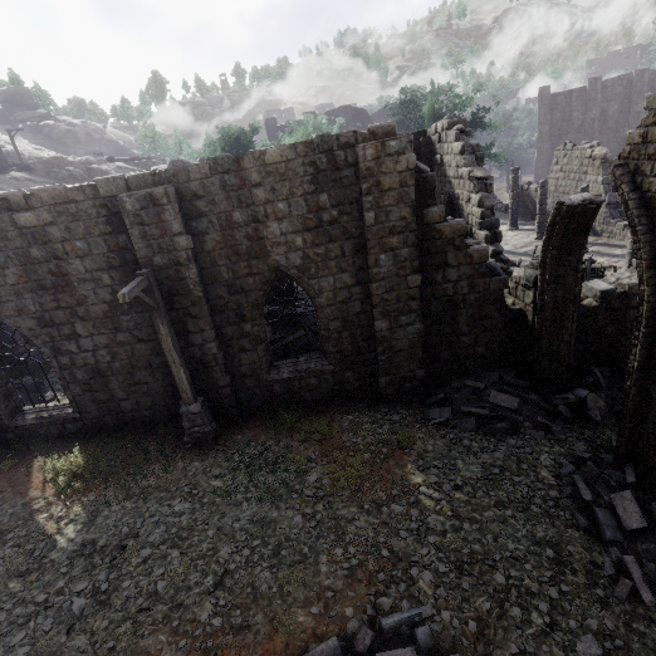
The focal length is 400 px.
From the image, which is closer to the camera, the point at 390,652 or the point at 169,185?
the point at 390,652

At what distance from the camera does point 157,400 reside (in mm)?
11827

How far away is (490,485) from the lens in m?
8.59

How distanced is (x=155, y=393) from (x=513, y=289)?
11.0m

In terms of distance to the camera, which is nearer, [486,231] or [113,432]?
[113,432]

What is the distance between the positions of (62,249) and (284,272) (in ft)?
17.7

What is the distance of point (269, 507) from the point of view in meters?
8.65

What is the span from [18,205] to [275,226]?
5922 mm

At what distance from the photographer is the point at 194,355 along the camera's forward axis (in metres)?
11.0

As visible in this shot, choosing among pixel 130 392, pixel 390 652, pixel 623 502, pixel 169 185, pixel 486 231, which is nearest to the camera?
pixel 390 652

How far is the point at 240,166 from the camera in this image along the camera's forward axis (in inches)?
374

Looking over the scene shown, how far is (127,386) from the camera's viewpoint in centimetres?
1159

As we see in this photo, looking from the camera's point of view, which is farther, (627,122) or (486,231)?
(627,122)

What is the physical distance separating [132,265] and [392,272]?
21.7 feet

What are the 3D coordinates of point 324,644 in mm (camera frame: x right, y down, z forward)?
(-41, 4834, 6025)

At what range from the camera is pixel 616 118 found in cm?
4546

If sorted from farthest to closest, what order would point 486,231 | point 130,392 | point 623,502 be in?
1. point 486,231
2. point 130,392
3. point 623,502

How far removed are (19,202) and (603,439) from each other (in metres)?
15.0

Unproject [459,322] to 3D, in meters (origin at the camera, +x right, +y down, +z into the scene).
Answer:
(3.77, -0.15, 11.40)

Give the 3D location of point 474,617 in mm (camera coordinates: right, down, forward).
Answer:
(2369, 4678, 6301)

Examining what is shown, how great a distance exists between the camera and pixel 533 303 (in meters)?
10.9

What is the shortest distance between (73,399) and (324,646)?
946 centimetres

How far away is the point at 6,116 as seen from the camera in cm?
8149
